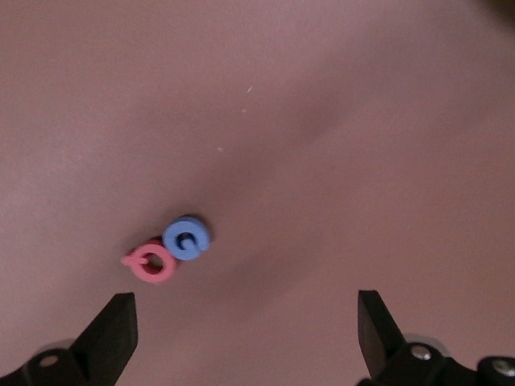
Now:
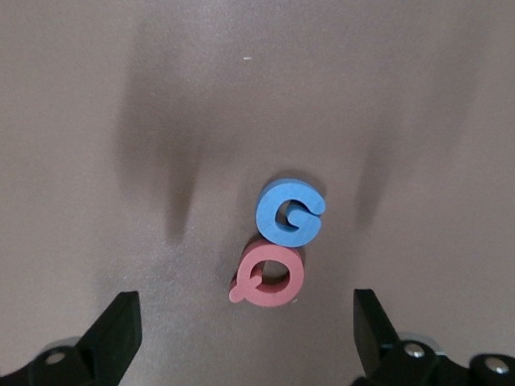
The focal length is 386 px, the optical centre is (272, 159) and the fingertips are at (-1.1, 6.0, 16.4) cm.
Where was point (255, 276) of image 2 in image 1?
[144, 258]
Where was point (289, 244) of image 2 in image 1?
[173, 254]
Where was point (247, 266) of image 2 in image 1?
[143, 250]
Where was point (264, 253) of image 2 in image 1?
[156, 250]
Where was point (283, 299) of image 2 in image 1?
[150, 280]
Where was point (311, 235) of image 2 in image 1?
[189, 257]
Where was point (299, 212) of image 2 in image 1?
[190, 242]
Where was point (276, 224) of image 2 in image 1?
[174, 240]
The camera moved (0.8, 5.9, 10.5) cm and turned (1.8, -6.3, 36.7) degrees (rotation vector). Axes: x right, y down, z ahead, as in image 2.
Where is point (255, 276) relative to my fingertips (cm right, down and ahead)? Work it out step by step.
Match in image 1: (144, 258)
Lens distortion: small
With the camera's turn undone = (144, 258) rotated by (-1.8, 6.3, -36.7) degrees = (272, 312)
Parallax in y = 312 - 276 = 36 px
Pixels from centre = 312 - 159 = 153 px
Depth = (focal length * move down - pixels from centre * move ahead) / parallax = (386 * 5.9 - 153 * 10.5) / 36 = (2277.4 - 1606.5) / 36 = 670.9 / 36 = 18.6 cm
Right of the camera = (x - centre x) * depth / focal length = (255 - 272) * 18.6 / 386 = -0.8 cm
Down from the camera = (y - centre y) * depth / focal length = (276 - 159) * 18.6 / 386 = 5.6 cm
Offset = (right, down, depth) - fingertips = (-0.8, 5.6, 18.6) - (-1.1, 6.0, 16.4) = (0.3, -0.4, 2.2) cm
Would the fingertips close on that exact spot? no
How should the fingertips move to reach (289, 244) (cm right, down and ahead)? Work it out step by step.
Match in image 1: (173, 254)
Lens distortion: small
With the camera's turn undone = (173, 254) rotated by (-1.8, 6.3, -36.7) degrees = (293, 292)
Parallax in y = 292 - 244 = 48 px
Pixels from centre = 292 - 159 = 133 px
Depth = (focal length * move down - pixels from centre * move ahead) / parallax = (386 * 5.9 - 133 * 10.5) / 48 = (2277.4 - 1396.5) / 48 = 880.9 / 48 = 18.4 cm
Right of the camera = (x - centre x) * depth / focal length = (289 - 272) * 18.4 / 386 = 0.8 cm
Down from the camera = (y - centre y) * depth / focal length = (244 - 159) * 18.4 / 386 = 4.1 cm
Offset = (right, down, depth) - fingertips = (0.8, 4.1, 18.4) - (-1.1, 6.0, 16.4) = (1.9, -1.9, 2.0) cm
Would the fingertips close on that exact spot? no
